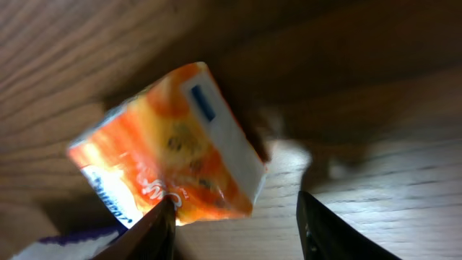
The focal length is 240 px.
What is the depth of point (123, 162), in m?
0.086
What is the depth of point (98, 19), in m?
0.099
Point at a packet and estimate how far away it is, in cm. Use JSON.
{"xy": [167, 147], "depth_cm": 7.8}
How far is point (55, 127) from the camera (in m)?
0.143
